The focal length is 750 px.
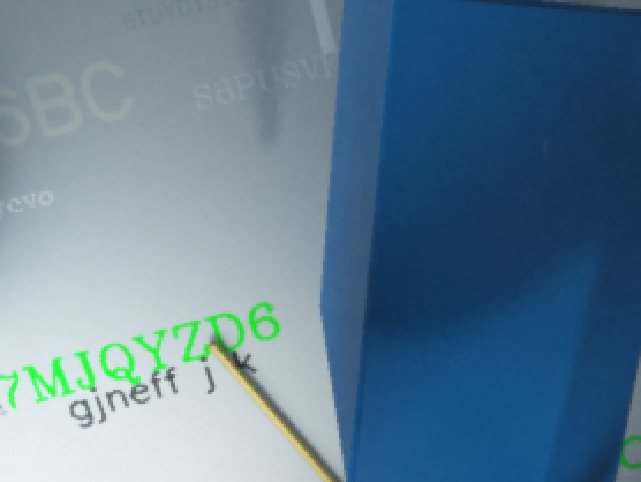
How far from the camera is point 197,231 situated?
0.21m

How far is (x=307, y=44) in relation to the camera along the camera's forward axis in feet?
0.64

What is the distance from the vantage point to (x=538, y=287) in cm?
13.0

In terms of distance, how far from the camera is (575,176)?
123 mm

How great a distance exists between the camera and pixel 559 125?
0.393 ft

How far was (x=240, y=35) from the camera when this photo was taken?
0.630ft

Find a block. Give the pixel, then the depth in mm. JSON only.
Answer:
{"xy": [496, 234], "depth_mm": 126}

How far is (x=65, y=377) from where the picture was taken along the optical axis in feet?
0.73
